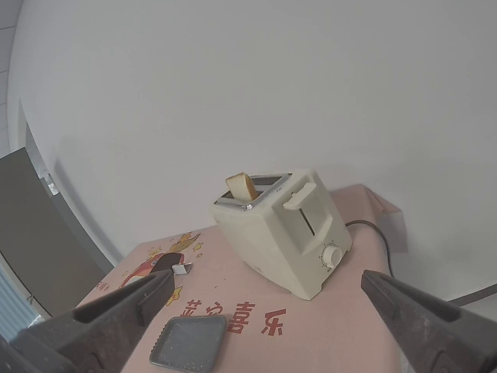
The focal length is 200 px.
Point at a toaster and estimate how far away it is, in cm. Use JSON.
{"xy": [276, 238], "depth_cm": 23.5}
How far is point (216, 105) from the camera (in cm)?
50.7
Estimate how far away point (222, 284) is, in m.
0.383
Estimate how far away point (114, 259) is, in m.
1.244
